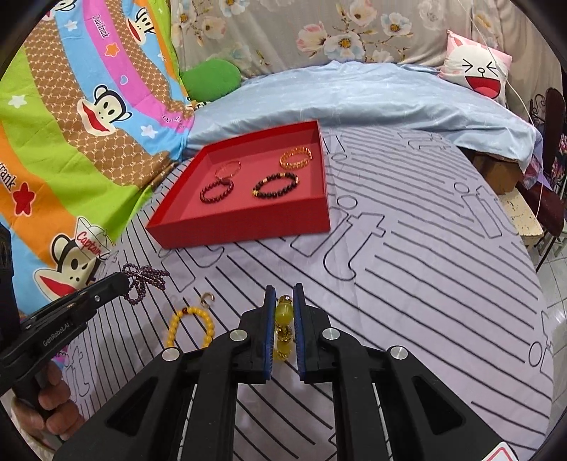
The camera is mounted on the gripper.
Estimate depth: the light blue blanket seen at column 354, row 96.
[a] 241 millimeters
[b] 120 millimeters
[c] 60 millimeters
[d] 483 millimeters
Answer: [d]
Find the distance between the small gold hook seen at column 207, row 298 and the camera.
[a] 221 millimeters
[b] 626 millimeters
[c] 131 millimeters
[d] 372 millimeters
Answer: [a]
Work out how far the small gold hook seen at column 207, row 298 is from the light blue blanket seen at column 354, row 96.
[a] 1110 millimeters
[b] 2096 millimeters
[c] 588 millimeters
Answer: [c]
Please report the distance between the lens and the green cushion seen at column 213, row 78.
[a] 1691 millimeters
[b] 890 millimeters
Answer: [b]
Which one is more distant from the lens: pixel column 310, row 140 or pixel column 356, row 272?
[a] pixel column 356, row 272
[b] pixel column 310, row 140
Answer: [b]
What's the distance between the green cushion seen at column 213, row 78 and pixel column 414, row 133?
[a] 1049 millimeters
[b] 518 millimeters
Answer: [a]
